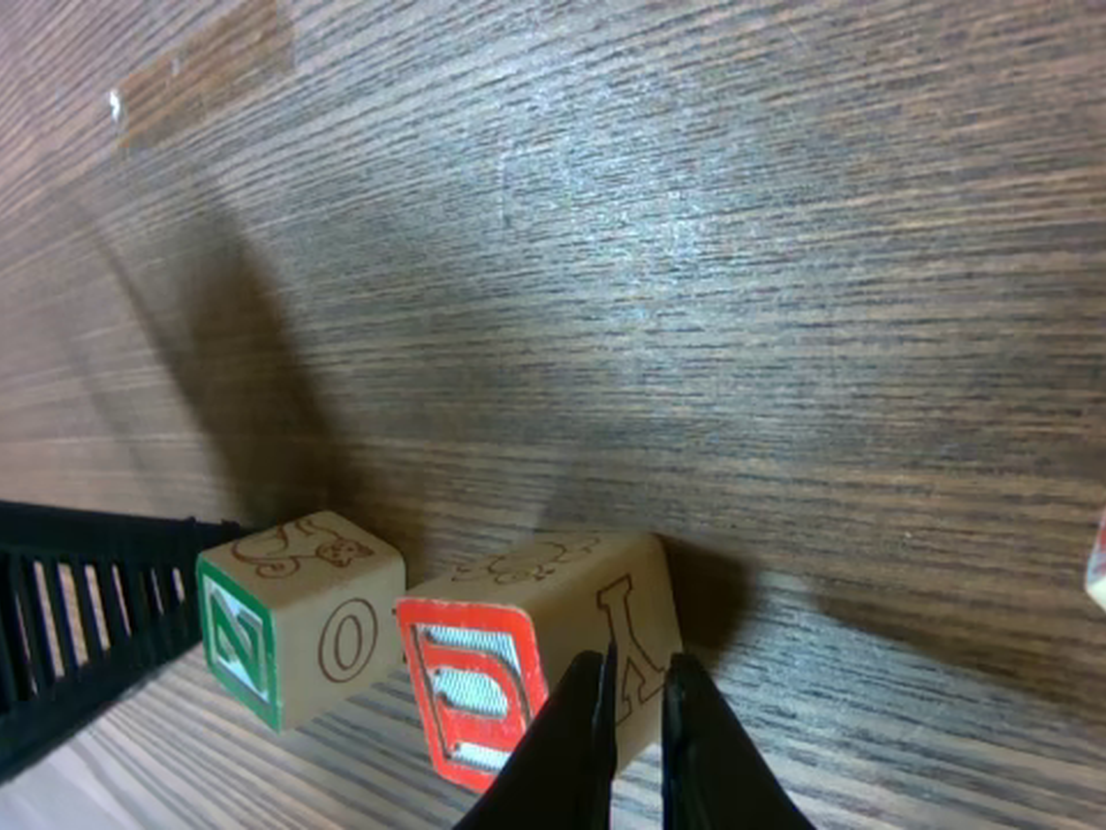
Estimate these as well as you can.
- I'm about to grab the green-faced cube @ 300,584. How wide is it in mm? Leave out the unit.
= 44
